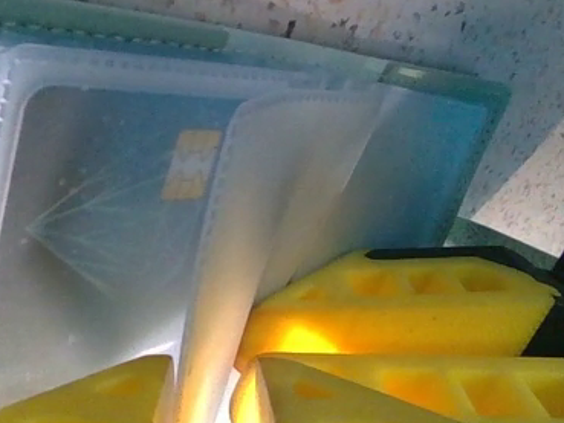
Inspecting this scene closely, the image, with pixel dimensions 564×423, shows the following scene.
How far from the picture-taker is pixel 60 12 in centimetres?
6.9

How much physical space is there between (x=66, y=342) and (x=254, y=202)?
0.129ft

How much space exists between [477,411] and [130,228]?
0.06 metres

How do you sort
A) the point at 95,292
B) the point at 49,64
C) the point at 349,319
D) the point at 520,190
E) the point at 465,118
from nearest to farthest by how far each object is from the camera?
1. the point at 49,64
2. the point at 95,292
3. the point at 349,319
4. the point at 465,118
5. the point at 520,190

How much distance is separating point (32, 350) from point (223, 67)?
5.1cm

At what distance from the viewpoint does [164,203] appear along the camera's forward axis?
0.09 meters

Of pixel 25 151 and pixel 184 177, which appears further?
pixel 184 177

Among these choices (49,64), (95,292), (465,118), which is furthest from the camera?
(465,118)

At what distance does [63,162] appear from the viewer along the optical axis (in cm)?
7.4

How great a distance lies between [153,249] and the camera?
0.306 feet

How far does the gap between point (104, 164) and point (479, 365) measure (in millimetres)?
72

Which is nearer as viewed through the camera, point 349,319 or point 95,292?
point 95,292

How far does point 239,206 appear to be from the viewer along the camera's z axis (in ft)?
0.34

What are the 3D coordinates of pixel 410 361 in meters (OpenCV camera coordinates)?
(0.022, 0.026, 0.109)

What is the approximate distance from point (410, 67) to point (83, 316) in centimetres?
8.5

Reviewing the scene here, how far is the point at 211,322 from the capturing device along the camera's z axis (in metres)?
0.11

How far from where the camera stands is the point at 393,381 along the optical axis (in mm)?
105

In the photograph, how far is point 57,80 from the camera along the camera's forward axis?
6.9cm

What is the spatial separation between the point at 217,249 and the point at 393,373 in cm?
3.6

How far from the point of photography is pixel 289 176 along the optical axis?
0.11 meters

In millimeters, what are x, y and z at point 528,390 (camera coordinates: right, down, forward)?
(40, 29, 104)

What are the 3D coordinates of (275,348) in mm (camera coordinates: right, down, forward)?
(-2, 27, 122)

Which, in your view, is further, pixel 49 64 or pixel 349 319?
pixel 349 319
